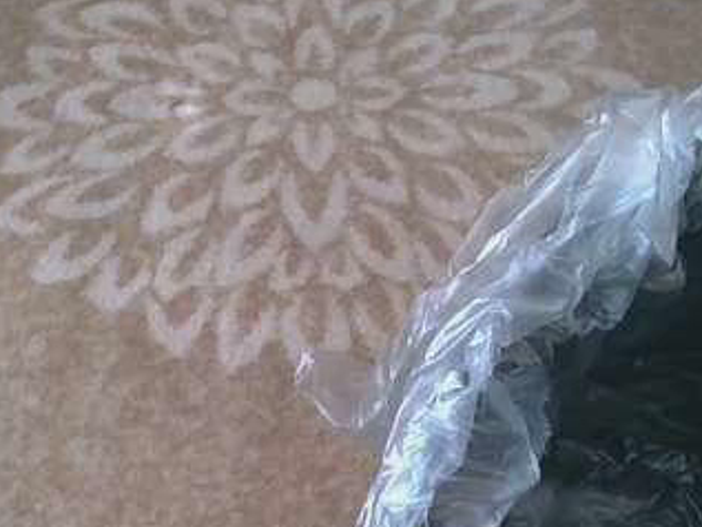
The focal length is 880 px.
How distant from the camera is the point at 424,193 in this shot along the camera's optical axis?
58.2 centimetres

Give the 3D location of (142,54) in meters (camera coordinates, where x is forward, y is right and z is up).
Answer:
(0.653, -0.151, 0.150)

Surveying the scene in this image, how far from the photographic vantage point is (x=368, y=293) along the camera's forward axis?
538 mm

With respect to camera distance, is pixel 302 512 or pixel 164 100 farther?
pixel 164 100

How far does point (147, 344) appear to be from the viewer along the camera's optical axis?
0.515 m

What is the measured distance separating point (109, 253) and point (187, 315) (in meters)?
0.070

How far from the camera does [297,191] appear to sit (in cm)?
58.2

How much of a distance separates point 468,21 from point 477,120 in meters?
0.098

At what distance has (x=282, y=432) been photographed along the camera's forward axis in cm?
48.4

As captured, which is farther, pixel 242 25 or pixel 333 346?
pixel 242 25

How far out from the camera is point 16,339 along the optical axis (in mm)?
516

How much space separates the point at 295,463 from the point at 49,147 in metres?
0.286

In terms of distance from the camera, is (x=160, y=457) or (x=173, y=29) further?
(x=173, y=29)

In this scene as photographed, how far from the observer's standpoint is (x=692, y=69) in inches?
25.58

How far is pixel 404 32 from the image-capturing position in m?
0.667

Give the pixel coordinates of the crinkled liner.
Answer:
(510,322)

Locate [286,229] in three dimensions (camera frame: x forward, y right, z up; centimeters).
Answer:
(56.5, -4.1, 2.1)

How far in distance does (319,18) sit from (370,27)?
39 millimetres
